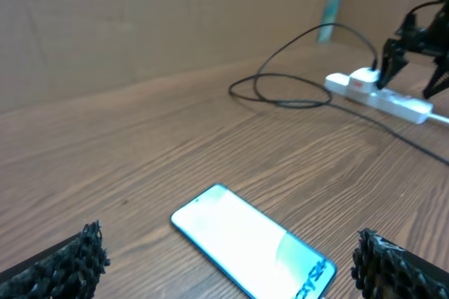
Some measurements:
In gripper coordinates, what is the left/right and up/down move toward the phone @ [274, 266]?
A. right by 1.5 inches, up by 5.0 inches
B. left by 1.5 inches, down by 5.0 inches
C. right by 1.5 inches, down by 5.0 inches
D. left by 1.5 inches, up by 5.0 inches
C. right by 1.5 inches, down by 5.0 inches
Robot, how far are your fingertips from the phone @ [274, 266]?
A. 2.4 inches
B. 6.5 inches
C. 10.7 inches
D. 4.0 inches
B. 6.5 inches
